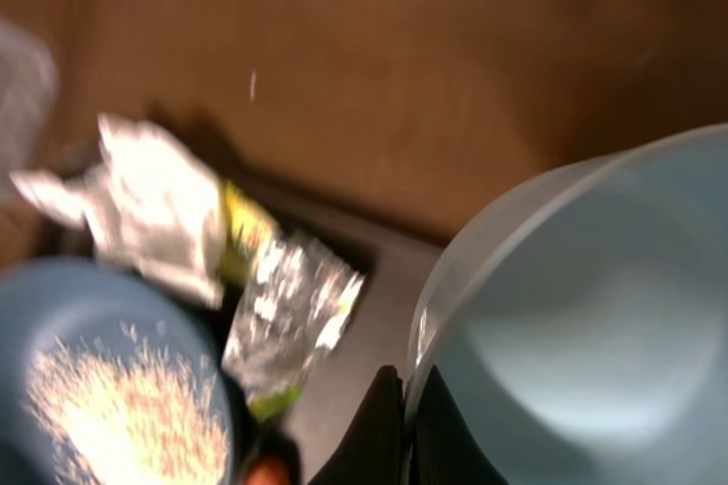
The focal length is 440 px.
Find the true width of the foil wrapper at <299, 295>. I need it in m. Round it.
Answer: 0.06 metres
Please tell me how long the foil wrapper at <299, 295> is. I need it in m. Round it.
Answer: 0.10 metres
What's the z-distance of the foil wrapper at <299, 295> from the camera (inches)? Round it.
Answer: 10 inches
